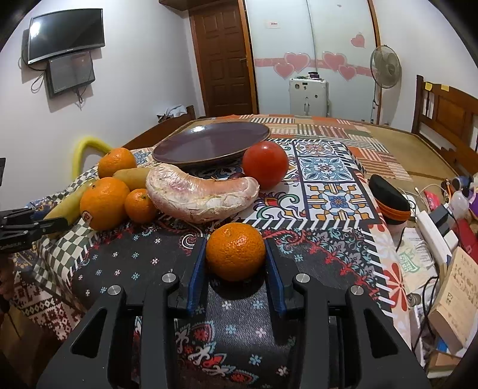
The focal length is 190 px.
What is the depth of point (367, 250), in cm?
11.1
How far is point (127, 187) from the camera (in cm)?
17.6
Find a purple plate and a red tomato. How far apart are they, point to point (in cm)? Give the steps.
Purple plate: pixel (214, 142), depth: about 31.0 cm
Red tomato: pixel (264, 161), depth: about 17.0 cm
Difference across the image: about 8.7 cm
Depth difference = 31.0 - 17.0 = 14.0 cm
Distance = sqrt(difference across the image^2 + depth difference^2) = sqrt(8.7^2 + 14.0^2) = 16.5 cm
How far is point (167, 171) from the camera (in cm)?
16.2
